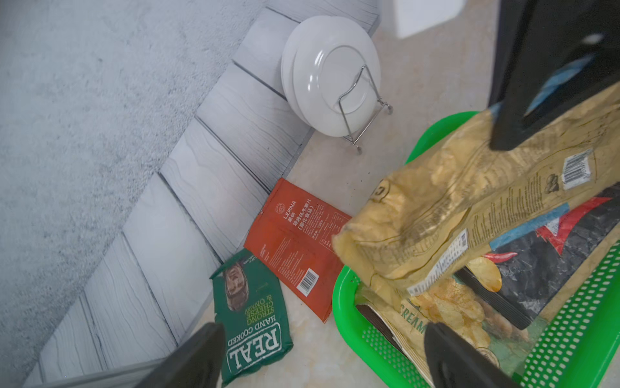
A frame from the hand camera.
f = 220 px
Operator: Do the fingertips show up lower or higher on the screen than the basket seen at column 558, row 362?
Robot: Higher.
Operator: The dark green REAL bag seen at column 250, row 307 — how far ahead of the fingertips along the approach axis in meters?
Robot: Approx. 0.270 meters.
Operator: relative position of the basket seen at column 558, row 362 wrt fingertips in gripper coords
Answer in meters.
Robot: 0.254 meters to the right, then 0.152 meters down, then 0.068 meters forward.
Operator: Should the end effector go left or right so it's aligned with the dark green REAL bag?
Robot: Left.
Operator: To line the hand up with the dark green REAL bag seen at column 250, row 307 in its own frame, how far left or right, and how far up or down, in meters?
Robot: 0.146 meters to the left, then 0.322 meters down.
